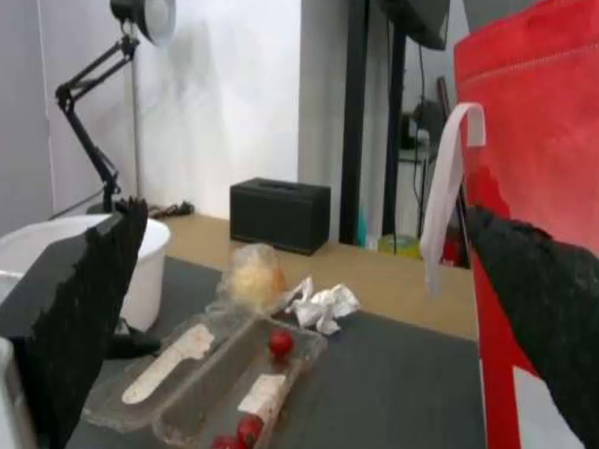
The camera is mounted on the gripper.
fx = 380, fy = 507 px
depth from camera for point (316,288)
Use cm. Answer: 70.1cm
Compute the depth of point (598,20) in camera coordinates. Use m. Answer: 0.184m
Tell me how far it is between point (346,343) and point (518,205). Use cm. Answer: 35.5cm
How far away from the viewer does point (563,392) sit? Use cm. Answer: 9.0cm
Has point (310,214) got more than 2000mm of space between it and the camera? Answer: nope
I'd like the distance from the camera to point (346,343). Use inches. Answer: 21.8in
